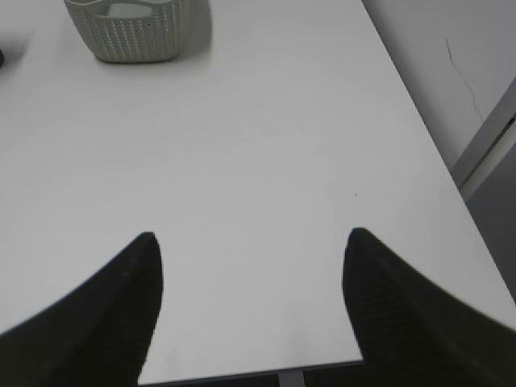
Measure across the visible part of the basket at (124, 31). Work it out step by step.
Real size ≈ 13.1 cm
Edge pixels: (78, 31), (187, 31)
Size in pixels = 187 − 78 = 109 px
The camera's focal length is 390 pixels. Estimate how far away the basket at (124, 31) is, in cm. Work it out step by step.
Depth = focal length × real size / size in pixels = 390 × 13.1 / 109 = 46.9 cm
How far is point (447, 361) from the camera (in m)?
0.063
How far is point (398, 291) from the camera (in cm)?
8.4
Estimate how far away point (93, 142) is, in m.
0.444
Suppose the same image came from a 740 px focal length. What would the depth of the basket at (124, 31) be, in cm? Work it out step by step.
Depth = focal length × real size / size in pixels = 740 × 13.1 / 109 = 88.9 cm
